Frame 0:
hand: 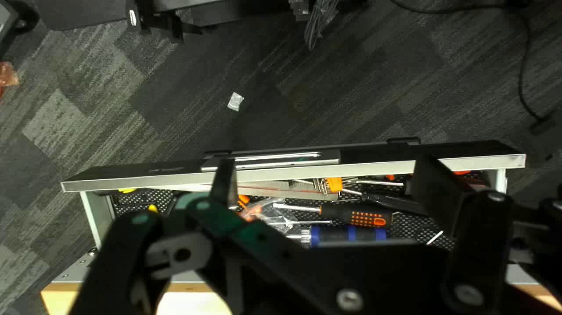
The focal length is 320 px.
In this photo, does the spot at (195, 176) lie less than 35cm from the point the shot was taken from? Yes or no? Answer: no
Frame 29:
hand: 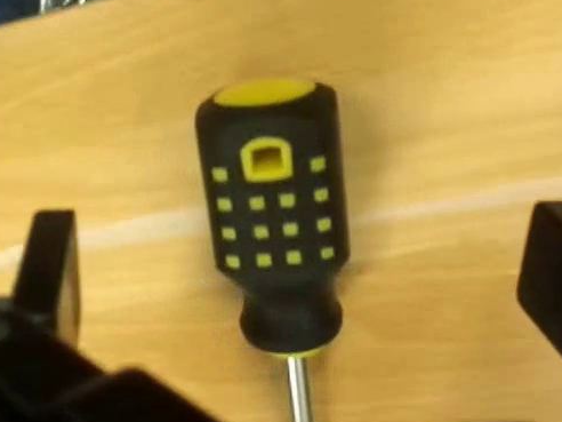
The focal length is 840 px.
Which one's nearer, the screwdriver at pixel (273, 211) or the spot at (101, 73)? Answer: the screwdriver at pixel (273, 211)
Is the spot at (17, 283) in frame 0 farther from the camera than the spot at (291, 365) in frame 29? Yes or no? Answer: yes
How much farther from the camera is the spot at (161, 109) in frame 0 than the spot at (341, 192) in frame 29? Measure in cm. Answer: 118.4cm
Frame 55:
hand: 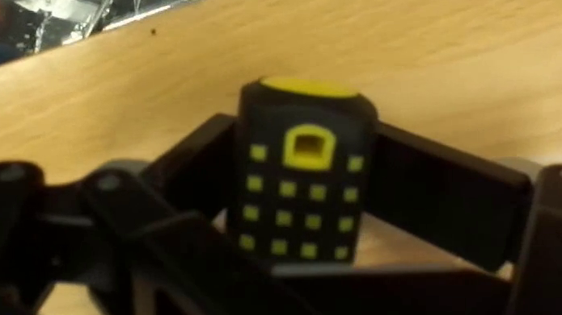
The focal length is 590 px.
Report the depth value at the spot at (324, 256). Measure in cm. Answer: approx. 13.9cm
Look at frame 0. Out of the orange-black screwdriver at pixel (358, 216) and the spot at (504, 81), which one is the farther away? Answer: the spot at (504, 81)
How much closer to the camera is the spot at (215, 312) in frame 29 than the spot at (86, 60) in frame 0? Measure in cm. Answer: 115.1cm
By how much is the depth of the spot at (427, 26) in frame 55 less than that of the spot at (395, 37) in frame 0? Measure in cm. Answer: 95.9cm
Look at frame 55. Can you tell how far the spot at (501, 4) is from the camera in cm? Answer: approx. 17.0cm
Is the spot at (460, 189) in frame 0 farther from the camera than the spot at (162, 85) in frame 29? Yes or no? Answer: no
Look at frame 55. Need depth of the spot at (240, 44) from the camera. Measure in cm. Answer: approx. 17.0cm
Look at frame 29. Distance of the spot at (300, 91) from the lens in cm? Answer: approx. 18.8cm
